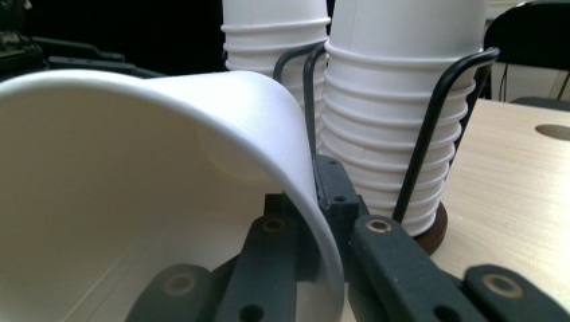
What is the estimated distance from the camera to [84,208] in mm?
98

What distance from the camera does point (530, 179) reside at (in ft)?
0.891

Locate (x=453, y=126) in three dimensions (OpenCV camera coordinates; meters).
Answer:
(0.096, -0.019, 0.165)

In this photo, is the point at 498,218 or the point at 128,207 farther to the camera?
the point at 498,218

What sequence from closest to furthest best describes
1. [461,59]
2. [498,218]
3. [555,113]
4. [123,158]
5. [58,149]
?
[58,149]
[123,158]
[461,59]
[498,218]
[555,113]

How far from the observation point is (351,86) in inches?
6.26

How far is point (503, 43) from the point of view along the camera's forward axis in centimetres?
84.9

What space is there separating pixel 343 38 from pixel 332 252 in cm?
12.9

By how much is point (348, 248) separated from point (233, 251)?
0.078m

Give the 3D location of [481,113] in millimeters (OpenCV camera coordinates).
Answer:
(282, -68, 414)

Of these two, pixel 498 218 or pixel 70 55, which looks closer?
pixel 70 55

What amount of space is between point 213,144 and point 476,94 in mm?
167

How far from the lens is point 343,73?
16.3cm

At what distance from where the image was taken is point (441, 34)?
0.442 ft

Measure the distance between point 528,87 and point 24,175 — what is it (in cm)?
165.8

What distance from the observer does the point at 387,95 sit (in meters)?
0.148

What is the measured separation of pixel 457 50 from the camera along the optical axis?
0.458ft

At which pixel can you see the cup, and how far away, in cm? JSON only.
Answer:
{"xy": [135, 187], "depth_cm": 12.3}
